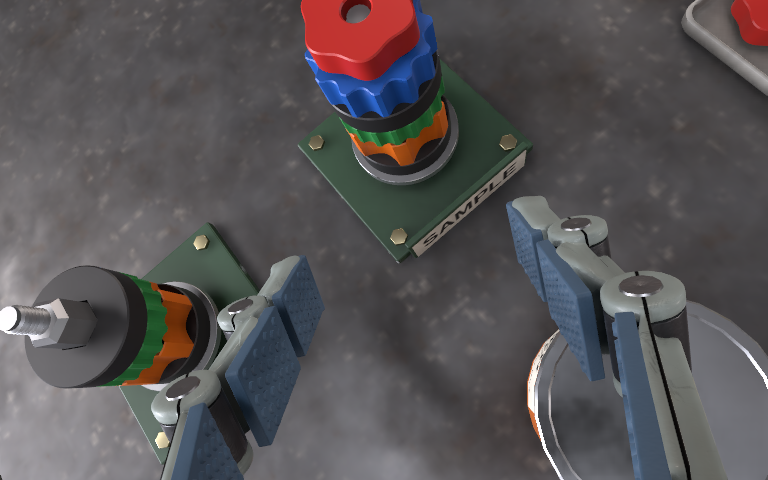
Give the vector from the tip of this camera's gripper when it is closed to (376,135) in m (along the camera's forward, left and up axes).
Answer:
(0.073, 0.013, 0.065)

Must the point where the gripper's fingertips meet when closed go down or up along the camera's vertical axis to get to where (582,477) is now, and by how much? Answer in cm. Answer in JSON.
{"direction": "down", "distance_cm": 7.9}

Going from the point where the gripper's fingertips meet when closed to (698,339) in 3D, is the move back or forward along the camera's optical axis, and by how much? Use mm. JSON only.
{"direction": "forward", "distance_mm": 25}

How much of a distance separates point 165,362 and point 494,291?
192 millimetres

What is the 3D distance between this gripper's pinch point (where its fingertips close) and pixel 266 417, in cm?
6.6

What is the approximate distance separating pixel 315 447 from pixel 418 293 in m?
0.109

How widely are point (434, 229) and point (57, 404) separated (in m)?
0.282

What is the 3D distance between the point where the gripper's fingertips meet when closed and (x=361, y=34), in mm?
99

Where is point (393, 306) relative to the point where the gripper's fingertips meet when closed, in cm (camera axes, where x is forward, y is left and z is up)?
(13.2, 0.3, -2.7)

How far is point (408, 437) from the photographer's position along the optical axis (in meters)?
0.281

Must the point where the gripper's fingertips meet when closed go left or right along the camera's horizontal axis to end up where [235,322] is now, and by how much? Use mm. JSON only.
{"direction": "left", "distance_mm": 54}

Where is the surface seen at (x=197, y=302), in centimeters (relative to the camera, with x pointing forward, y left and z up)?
(29.4, 11.1, -3.7)

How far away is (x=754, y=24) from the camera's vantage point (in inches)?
10.82

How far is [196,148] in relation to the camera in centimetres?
36.2

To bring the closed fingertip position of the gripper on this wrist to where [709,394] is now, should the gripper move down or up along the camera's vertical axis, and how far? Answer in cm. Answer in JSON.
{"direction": "down", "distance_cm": 4.6}

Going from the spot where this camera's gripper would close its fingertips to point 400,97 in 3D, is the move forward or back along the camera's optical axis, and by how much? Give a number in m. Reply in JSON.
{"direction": "forward", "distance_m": 0.051}

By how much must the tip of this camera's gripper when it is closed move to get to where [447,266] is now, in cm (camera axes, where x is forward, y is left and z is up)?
(13.1, -2.9, -0.3)

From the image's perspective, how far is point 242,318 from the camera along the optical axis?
5.85 inches

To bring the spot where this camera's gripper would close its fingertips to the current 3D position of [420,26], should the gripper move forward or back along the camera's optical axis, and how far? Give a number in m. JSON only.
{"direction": "forward", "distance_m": 0.041}

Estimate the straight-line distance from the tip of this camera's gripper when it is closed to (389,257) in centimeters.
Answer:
14.0
